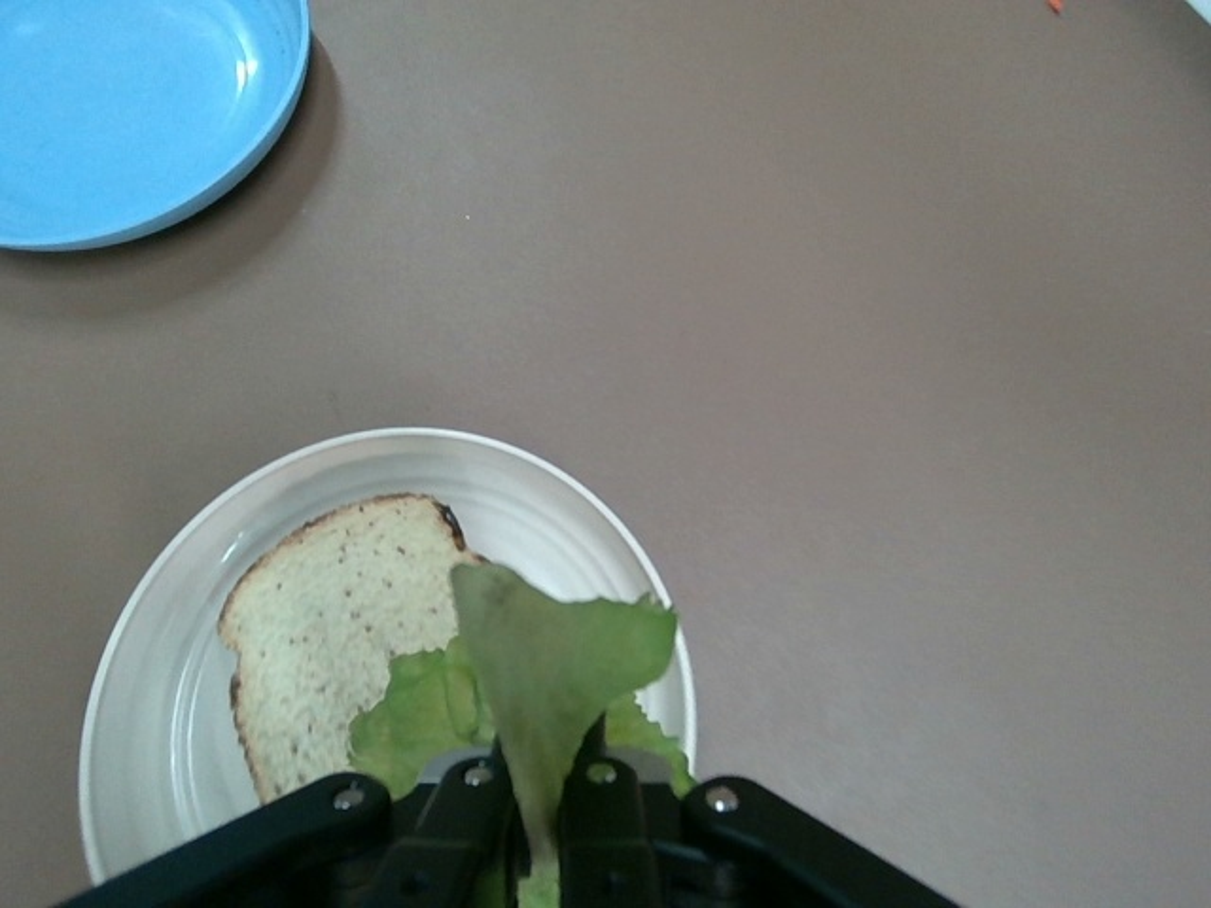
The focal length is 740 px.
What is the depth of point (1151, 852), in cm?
25.4
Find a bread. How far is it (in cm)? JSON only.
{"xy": [351, 594], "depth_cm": 25.6}
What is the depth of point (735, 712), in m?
0.27
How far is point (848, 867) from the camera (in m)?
0.10
